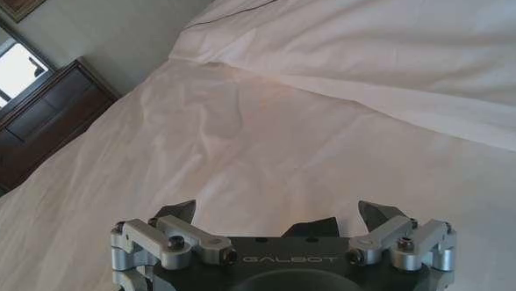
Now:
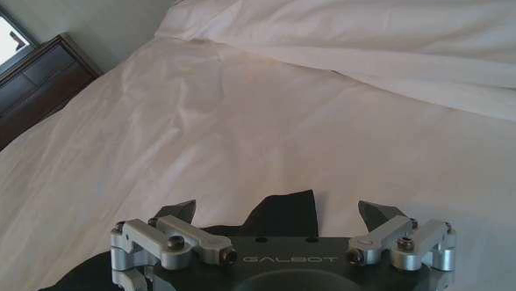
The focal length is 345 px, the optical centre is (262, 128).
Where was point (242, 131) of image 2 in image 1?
[264, 159]
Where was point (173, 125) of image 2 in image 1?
[196, 151]
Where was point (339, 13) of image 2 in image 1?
[349, 46]
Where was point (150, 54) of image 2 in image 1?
[167, 79]
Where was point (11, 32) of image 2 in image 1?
[30, 58]
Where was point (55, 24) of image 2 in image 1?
[72, 49]
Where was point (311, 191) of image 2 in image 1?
[334, 218]
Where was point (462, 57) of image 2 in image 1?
[466, 96]
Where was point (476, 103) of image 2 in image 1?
[482, 134]
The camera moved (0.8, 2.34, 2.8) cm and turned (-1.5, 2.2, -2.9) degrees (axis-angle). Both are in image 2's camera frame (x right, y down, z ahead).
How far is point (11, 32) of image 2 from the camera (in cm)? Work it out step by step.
Match in image 1: (30, 58)
Lens distortion: small
Corrected for the turn = (30, 58) rotated by (1.5, -2.2, 2.9) degrees = (13, 34)
Parallax in x = 13 − 11 = 2 px, too small to triangulate
Estimated depth ≈ 285.5 cm
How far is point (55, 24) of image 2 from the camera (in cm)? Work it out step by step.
Match in image 1: (72, 49)
Lens distortion: small
Corrected for the turn = (72, 49) rotated by (1.5, -2.2, 2.9) degrees = (58, 27)
Parallax in x = 58 − 55 = 3 px, too small to triangulate
Estimated depth ≈ 297.4 cm
